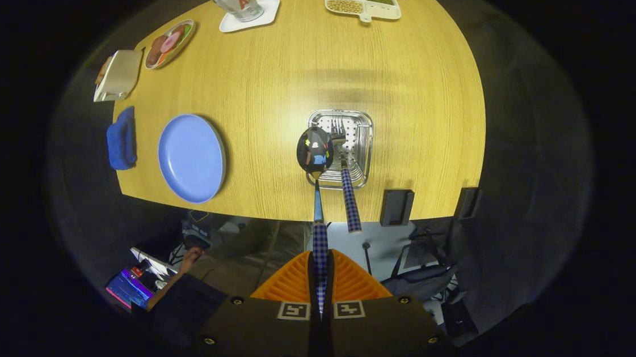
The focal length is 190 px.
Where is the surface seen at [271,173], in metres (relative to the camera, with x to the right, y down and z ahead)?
(-0.086, -0.011, 0.335)

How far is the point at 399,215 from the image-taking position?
12.74 inches

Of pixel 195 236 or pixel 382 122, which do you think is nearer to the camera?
pixel 382 122

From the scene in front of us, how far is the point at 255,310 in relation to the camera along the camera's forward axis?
0.059m

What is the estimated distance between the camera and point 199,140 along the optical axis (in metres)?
0.324

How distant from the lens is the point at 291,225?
2.252 feet

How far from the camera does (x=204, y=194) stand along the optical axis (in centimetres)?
34.6

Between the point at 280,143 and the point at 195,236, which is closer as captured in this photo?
the point at 280,143

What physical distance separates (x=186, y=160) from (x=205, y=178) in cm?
7.1

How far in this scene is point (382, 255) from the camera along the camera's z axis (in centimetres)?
119.4

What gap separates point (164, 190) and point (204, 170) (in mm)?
195

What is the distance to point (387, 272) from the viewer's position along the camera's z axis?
123.0cm

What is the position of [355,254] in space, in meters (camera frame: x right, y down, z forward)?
(0.268, 0.627, 1.222)

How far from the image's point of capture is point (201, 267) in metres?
0.344

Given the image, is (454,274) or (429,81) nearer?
(429,81)

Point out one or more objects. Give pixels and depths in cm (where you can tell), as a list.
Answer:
- can (235, 0)
- spoon (315, 153)
- lit screen (129, 289)
- wire cutlery holder (352, 139)
- blue plate (191, 157): 33.9 cm
- white coaster (268, 11)

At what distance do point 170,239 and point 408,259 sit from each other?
192.6 centimetres

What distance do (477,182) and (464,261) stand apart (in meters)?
0.663
